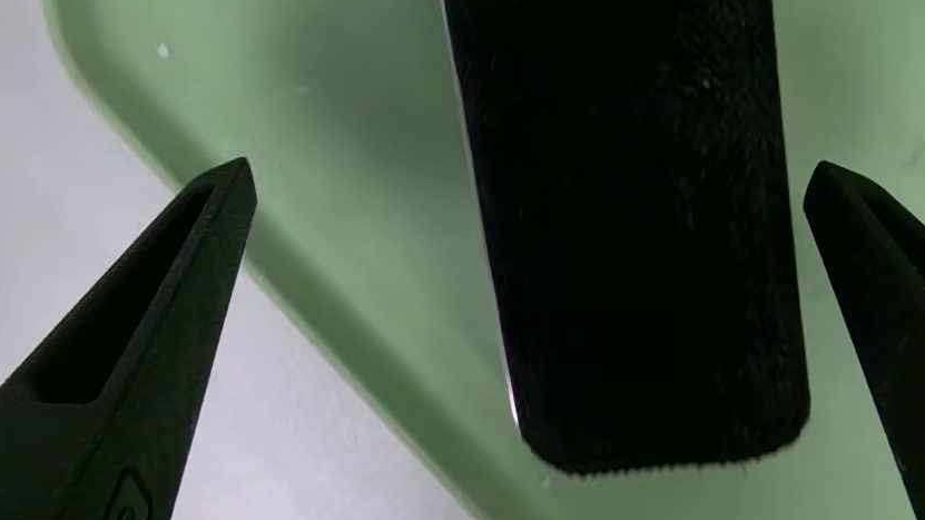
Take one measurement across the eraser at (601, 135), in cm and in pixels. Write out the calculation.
True size ≈ 5.3 cm
Endpoints: (468, 149), (782, 118)
Size in the image = √((782 − 468)² + (149 − 118)²) = 316 px
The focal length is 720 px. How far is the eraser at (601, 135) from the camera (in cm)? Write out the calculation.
Depth = focal length × true size / size in the image = 720 × 5.3 / 316 = 12.1 cm
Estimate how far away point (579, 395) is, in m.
0.135
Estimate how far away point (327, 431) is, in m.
0.181
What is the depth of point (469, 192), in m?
0.162
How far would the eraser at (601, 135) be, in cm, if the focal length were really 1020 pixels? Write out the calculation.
Depth = focal length × true size / size in the image = 1020 × 5.3 / 316 = 17.1 cm
